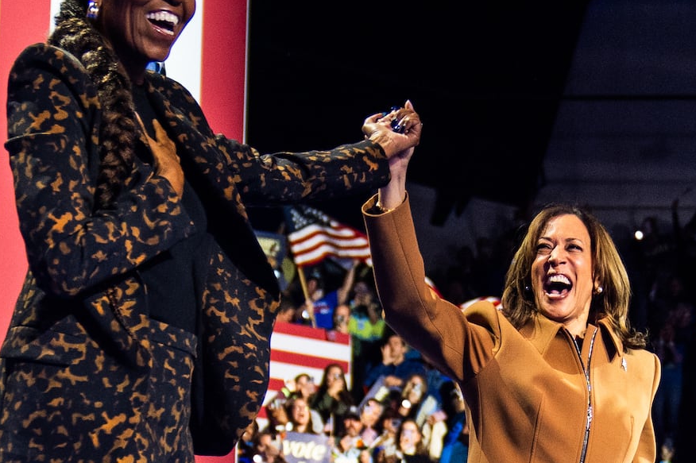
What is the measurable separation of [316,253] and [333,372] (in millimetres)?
1419

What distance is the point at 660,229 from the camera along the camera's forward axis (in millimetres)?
11314

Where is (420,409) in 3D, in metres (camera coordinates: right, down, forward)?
(0.46, 1.12, 7.99)

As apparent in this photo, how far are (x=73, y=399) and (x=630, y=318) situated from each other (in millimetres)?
7808

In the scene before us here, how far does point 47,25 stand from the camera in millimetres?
2611

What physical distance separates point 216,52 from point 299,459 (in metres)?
4.62

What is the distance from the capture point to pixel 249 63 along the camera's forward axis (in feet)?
33.4

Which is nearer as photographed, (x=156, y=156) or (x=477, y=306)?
(x=156, y=156)

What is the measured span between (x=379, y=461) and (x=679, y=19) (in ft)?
20.9

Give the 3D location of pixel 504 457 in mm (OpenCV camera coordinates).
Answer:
(327, 474, 2646)

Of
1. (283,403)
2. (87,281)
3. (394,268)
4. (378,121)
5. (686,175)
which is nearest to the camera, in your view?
(87,281)

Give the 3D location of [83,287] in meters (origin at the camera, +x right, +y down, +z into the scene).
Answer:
(-0.30, 0.06, 1.44)

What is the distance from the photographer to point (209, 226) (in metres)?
1.71

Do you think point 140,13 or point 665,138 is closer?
point 140,13

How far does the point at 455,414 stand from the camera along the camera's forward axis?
8.06 metres

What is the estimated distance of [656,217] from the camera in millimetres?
11209

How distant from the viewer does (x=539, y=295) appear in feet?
9.45

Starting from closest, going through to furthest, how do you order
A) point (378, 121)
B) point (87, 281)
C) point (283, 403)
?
point (87, 281), point (378, 121), point (283, 403)

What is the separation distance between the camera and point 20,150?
4.82 feet

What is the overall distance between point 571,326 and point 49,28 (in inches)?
51.2

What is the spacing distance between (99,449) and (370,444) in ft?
20.5

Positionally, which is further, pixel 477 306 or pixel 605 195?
pixel 605 195

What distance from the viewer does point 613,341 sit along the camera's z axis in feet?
9.39
